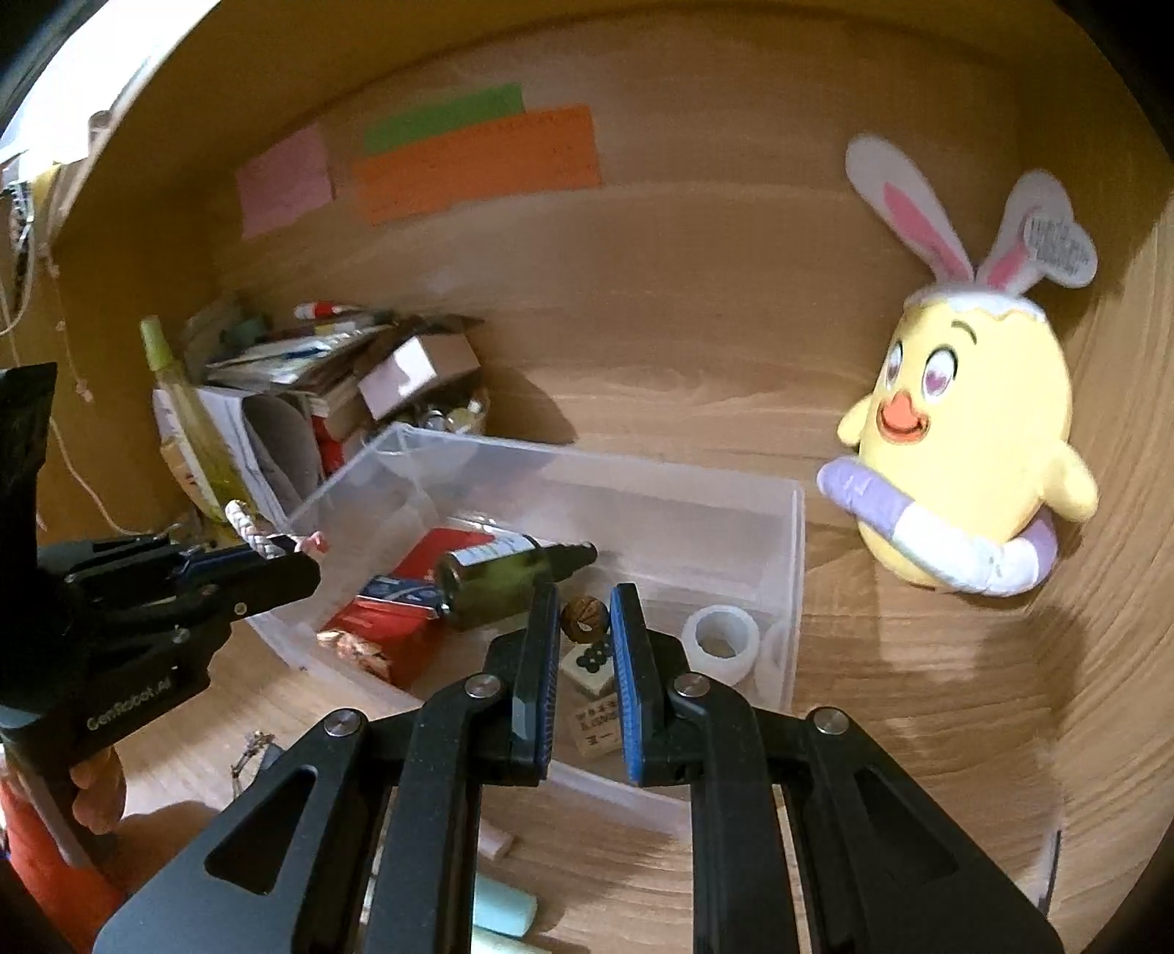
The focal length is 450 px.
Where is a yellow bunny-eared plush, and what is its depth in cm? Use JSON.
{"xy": [927, 432], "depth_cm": 17.5}
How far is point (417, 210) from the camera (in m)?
0.297
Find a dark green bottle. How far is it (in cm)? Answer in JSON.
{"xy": [486, 581], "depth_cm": 21.4}
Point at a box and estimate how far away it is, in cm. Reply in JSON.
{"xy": [698, 538], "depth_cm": 24.8}
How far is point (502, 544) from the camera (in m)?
0.232
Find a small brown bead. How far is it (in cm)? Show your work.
Position in the image: (585, 621)
Edges: (584, 596), (584, 643)
Size in pixels = 643 - 596 = 47 px
Real size ≈ 1.4 cm
Distance = focal length × real size / size in pixels = 450 × 1.4 / 47 = 13.4 cm
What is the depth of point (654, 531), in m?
0.257
